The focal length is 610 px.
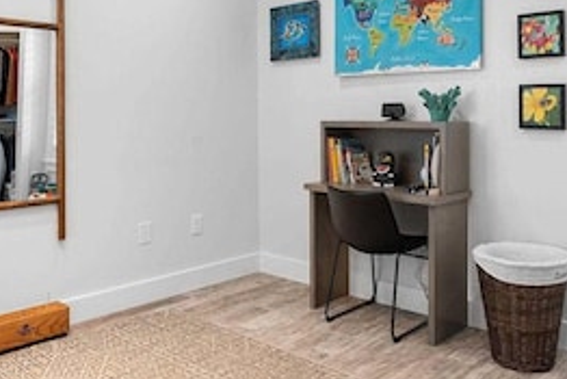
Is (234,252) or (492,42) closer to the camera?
(492,42)

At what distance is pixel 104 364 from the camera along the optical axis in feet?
9.59

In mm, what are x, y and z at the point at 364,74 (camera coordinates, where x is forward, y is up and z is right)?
(3601, 706, 501)

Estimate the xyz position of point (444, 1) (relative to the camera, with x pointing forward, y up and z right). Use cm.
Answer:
(315, 103, 88)

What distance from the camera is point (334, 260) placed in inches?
145

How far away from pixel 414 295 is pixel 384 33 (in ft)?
5.04

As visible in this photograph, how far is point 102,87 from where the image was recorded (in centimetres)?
348

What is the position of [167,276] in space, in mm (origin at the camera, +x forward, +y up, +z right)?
(3892, -509, -697)

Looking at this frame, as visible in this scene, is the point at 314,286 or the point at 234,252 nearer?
the point at 314,286

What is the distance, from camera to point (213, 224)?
13.5ft

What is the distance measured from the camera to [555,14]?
273cm

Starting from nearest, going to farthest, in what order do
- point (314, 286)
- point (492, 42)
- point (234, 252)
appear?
point (492, 42)
point (314, 286)
point (234, 252)

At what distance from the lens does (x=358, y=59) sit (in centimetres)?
360

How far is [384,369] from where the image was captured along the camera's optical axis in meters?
2.82

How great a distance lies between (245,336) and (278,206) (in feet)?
4.06

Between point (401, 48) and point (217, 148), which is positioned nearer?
point (401, 48)

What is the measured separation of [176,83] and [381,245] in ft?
5.50

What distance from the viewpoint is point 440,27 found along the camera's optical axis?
319 centimetres

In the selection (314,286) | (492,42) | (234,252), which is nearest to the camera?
(492,42)

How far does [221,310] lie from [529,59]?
7.15 ft

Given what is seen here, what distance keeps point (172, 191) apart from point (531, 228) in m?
2.12

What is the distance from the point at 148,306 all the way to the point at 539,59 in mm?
2585

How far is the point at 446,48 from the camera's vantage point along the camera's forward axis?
125 inches
